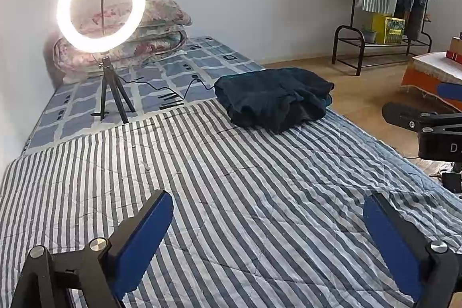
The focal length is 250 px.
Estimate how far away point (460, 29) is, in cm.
235.6
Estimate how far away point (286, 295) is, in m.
0.27
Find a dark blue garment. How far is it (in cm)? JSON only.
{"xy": [275, 97], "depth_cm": 63.7}
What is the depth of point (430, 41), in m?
2.73
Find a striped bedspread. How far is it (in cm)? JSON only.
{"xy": [265, 233], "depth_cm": 36.4}
